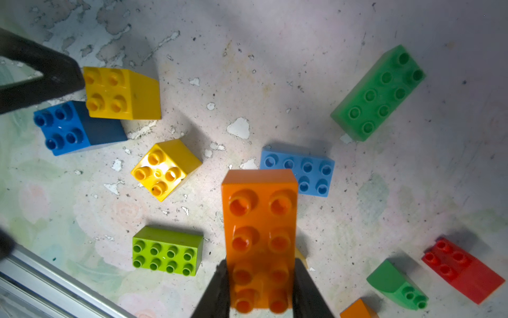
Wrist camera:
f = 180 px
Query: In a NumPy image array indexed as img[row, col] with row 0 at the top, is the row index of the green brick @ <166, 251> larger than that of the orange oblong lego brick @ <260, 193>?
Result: yes
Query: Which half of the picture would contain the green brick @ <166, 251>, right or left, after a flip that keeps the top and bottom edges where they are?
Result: right
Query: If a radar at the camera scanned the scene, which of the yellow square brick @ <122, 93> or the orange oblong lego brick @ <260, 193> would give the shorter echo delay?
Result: the orange oblong lego brick
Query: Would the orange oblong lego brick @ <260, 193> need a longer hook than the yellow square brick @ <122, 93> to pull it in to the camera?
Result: no
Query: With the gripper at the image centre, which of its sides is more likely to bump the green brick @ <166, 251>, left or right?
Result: left
